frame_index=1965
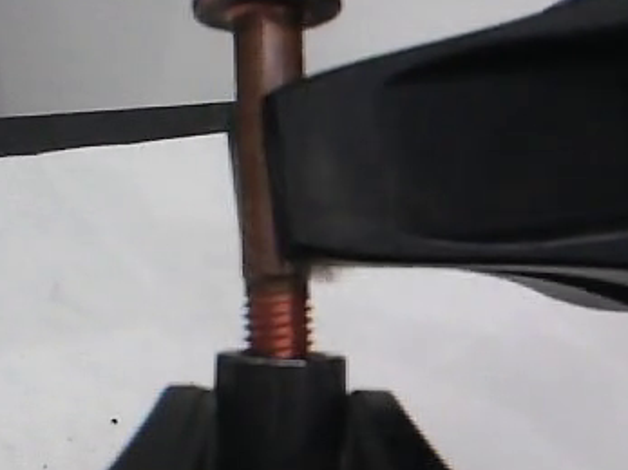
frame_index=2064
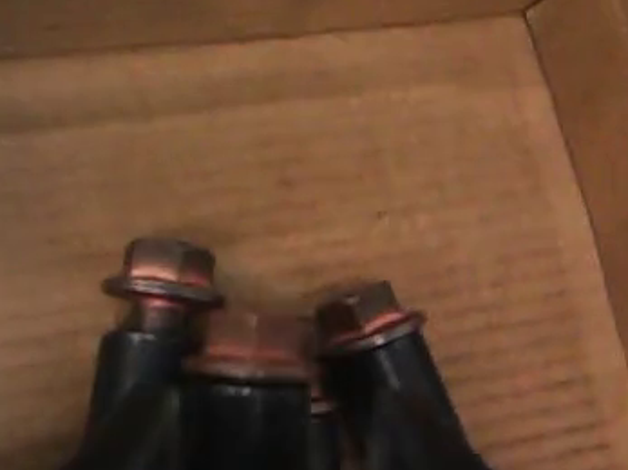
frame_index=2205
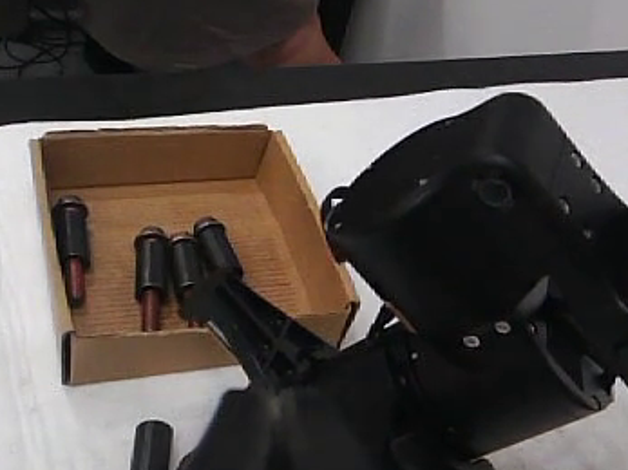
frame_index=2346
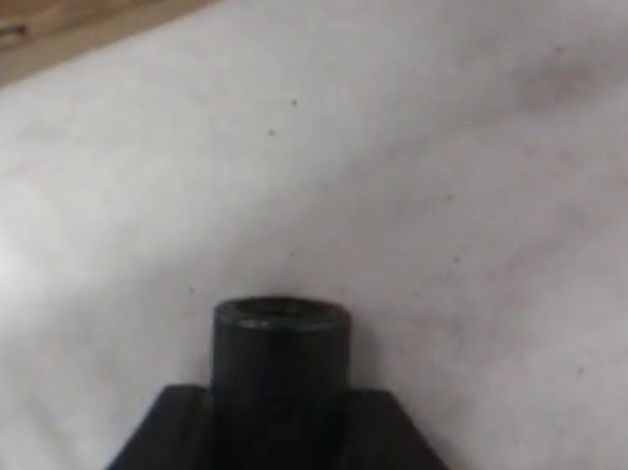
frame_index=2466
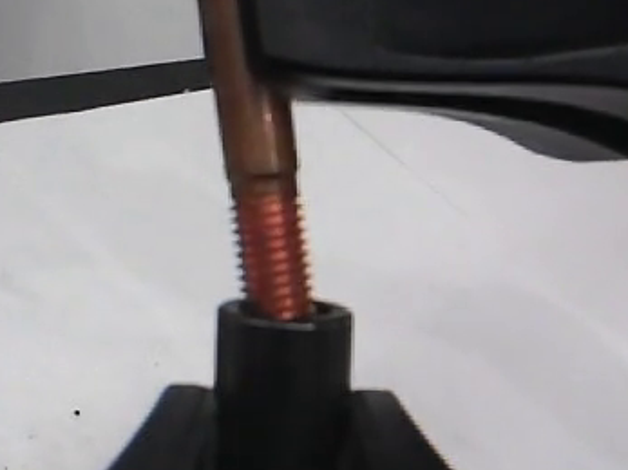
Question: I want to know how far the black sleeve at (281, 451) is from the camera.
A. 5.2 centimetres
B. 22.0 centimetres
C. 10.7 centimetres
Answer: C

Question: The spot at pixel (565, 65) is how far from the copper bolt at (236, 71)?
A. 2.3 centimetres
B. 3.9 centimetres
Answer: B

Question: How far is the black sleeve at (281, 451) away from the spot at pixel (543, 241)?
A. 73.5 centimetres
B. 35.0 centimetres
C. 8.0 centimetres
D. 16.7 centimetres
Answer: A

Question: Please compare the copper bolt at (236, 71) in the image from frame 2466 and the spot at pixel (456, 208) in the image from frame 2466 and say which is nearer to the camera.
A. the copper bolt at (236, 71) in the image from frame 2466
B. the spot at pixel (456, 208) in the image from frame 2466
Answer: A

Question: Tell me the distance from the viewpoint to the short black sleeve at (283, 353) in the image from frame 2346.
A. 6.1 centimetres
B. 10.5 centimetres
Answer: B

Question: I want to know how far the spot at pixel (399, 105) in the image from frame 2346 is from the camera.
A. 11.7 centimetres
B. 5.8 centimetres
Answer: A

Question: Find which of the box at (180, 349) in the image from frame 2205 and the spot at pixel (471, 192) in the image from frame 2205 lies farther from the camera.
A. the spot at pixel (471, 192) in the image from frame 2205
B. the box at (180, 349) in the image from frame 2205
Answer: B

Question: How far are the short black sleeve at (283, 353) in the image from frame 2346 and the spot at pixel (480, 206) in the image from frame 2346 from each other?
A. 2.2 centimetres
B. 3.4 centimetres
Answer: B

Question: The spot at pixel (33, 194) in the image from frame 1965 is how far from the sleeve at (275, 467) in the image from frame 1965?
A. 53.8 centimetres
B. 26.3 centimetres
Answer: A

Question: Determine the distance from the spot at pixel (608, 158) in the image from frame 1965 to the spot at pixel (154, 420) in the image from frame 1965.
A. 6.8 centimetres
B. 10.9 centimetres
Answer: A

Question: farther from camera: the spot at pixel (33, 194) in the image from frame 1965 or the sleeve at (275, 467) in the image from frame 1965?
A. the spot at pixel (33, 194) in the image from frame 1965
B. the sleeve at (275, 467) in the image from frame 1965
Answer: A

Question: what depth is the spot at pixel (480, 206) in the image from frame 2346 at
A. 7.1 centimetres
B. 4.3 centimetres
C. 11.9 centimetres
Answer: C

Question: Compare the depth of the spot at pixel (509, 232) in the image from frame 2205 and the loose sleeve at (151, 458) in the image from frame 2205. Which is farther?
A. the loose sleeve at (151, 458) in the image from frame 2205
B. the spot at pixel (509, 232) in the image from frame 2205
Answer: A

